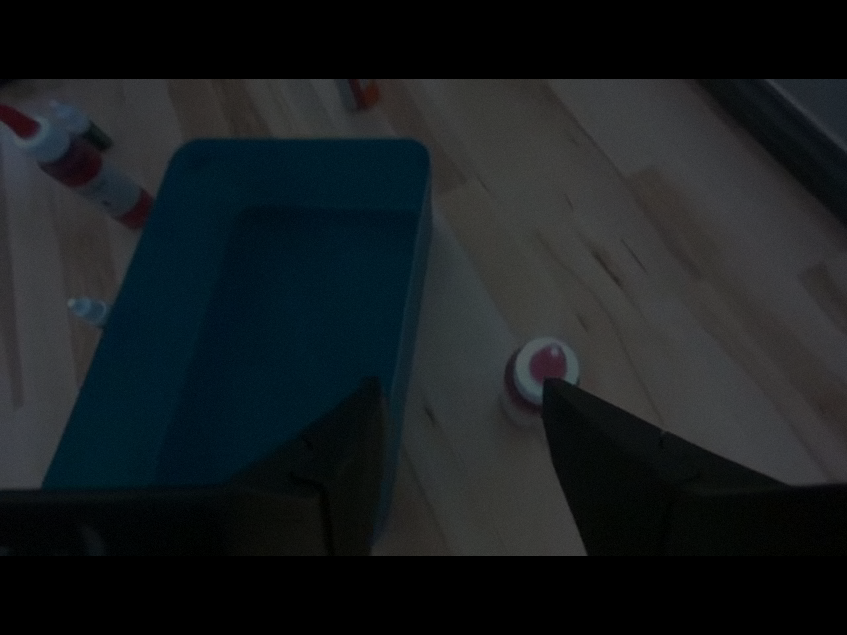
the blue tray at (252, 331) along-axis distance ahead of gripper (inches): 7.9
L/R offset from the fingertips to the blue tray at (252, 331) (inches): 5.5 to the left
